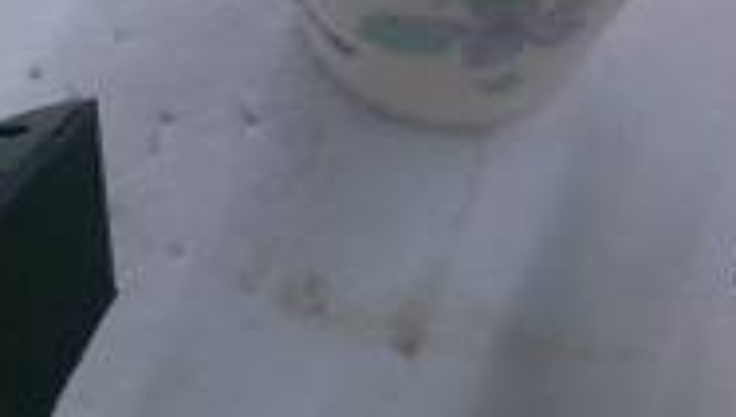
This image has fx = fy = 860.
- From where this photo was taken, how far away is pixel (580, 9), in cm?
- 10 cm
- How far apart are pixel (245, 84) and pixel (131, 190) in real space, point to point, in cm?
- 3 cm
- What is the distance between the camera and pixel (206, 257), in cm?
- 14 cm
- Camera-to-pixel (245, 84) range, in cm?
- 15 cm
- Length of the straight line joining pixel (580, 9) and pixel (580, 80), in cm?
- 5 cm
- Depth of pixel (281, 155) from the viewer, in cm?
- 14 cm
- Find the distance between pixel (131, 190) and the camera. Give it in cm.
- 14 cm
